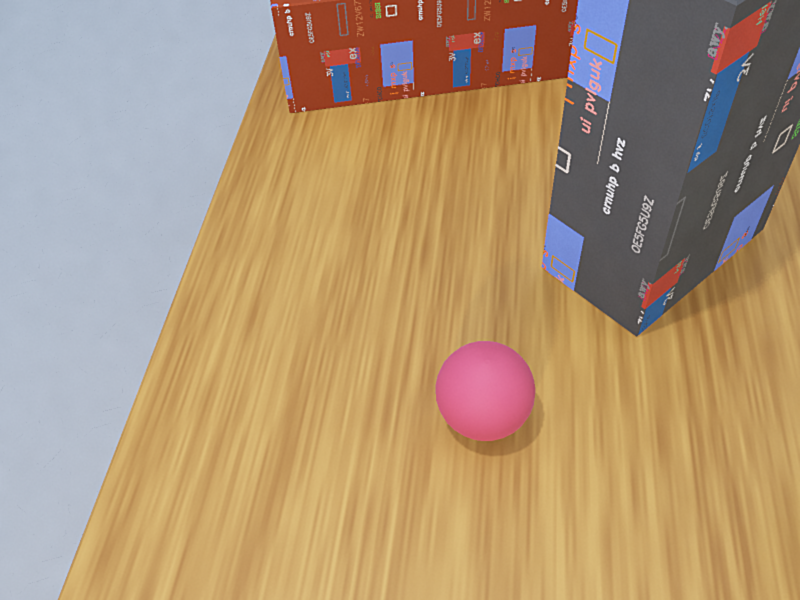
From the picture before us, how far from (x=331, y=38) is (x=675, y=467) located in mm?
281

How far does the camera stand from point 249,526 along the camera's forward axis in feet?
1.041

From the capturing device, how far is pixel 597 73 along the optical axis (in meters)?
0.299

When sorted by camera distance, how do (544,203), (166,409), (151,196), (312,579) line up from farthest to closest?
(151,196) → (544,203) → (166,409) → (312,579)

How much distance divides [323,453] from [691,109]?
19.1cm

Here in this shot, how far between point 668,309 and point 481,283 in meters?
0.086

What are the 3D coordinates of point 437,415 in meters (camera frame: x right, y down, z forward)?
(0.016, 0.049, 0.346)

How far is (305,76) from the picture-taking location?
46.1 cm

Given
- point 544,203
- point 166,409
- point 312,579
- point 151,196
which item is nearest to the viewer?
point 312,579

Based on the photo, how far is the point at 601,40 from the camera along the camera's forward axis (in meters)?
0.289

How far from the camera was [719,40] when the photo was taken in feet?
0.827

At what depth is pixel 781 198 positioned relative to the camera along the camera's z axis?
419 mm

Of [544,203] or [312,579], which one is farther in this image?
[544,203]

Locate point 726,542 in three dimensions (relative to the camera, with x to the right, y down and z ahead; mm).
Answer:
(122, 90, 306)

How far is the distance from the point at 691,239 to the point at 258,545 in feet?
0.696

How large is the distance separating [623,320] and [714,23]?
0.491 ft

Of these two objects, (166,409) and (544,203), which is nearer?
(166,409)

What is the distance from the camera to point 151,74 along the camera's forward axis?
65.12 inches

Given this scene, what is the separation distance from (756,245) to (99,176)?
4.242 ft

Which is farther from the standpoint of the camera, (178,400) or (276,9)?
(276,9)

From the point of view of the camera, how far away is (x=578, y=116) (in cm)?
31.9

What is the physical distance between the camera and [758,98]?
297 millimetres

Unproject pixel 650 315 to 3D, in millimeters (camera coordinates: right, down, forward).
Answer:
(110, 7, 361)
